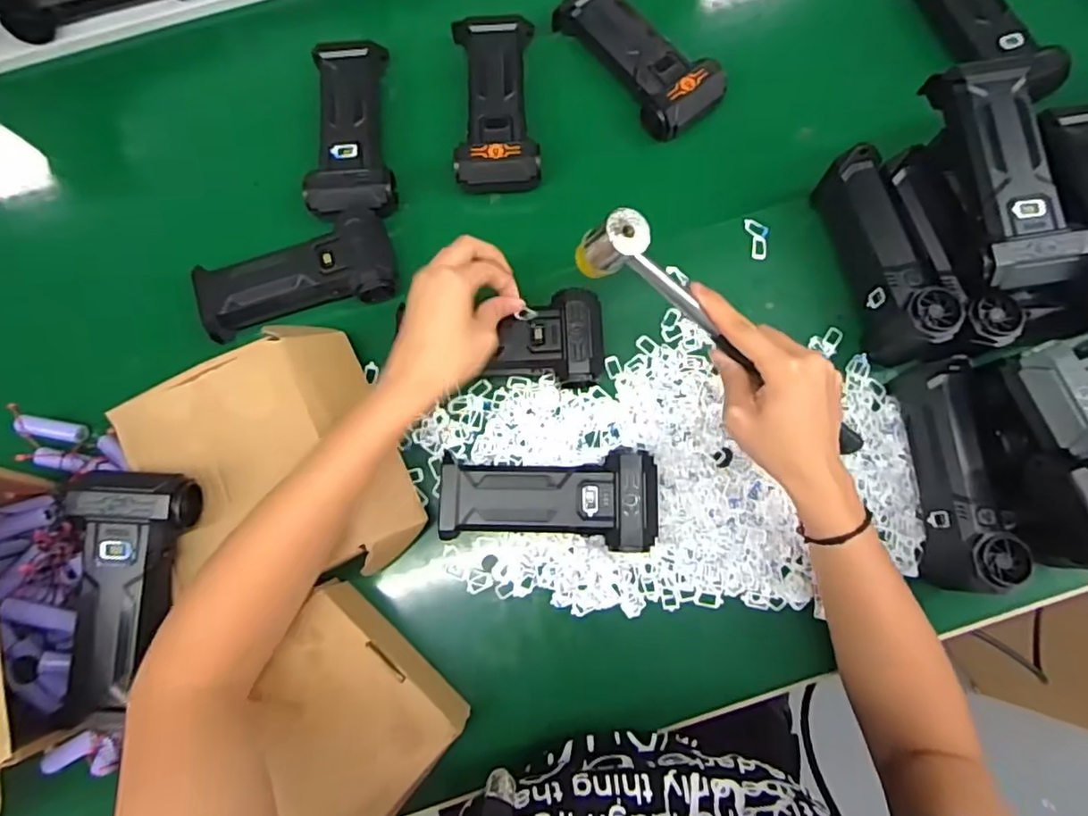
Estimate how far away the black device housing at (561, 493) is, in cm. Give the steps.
Edges: (438, 499), (658, 499)
True span across the line of sight ≈ 16.0 cm
Apparent span = 658 - 438 = 220 px
Focal length ≈ 610 px
Depth = focal length * true span / apparent span = 610 * 16.0 / 220 = 44.4 cm
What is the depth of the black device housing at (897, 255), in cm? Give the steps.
Edges: (854, 146), (932, 359)
True span across the line of sight ≈ 17.1 cm
Apparent span = sqrt((932 - 854)^2 + (359 - 146)^2) = 227 px
Depth = focal length * true span / apparent span = 610 * 17.1 / 227 = 46.0 cm
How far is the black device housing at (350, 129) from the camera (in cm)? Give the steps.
Edges: (348, 41), (348, 212)
True span across the line of sight ≈ 14.6 cm
Apparent span = 212 - 41 = 171 px
Depth = focal length * true span / apparent span = 610 * 14.6 / 171 = 52.1 cm
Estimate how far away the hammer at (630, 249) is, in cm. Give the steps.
Edges: (578, 245), (862, 441)
True span across the line of sight ≈ 22.8 cm
Apparent span = sqrt((862 - 578)^2 + (441 - 245)^2) = 345 px
Depth = focal length * true span / apparent span = 610 * 22.8 / 345 = 40.3 cm
